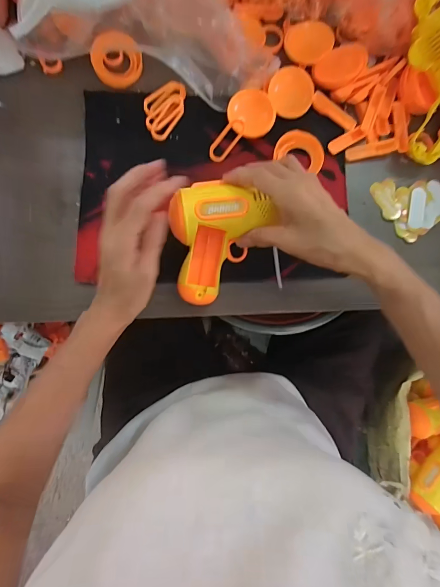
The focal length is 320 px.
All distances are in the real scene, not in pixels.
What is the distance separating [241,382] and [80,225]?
27.7cm

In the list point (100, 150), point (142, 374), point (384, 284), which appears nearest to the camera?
point (384, 284)

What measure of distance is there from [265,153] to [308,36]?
0.493 ft

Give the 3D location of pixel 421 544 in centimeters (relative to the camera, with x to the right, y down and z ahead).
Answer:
(11.7, 14.6, 18.3)

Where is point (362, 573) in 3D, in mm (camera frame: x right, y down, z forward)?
(74, 145, 164)

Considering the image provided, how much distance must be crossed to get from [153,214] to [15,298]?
0.200 meters

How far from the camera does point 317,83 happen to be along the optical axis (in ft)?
1.262

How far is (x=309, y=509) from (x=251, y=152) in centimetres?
36.0

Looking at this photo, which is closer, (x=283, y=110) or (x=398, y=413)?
(x=283, y=110)

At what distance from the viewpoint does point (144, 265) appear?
0.938 feet

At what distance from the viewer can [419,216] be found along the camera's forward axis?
385 millimetres

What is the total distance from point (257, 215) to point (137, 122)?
0.195 m

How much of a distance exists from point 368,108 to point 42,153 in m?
0.396

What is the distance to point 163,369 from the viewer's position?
0.483 meters

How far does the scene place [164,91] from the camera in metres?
0.379

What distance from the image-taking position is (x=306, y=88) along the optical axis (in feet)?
1.237

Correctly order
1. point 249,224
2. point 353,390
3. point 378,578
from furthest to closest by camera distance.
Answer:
point 353,390, point 249,224, point 378,578

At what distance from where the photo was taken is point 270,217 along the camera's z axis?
1.040 ft

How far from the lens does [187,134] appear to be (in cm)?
38.4

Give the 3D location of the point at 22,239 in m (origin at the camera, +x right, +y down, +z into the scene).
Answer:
(-0.224, -0.061, 0.357)

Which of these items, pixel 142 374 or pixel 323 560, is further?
pixel 142 374

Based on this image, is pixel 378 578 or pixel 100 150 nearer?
pixel 378 578

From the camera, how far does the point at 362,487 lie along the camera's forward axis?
0.220 meters
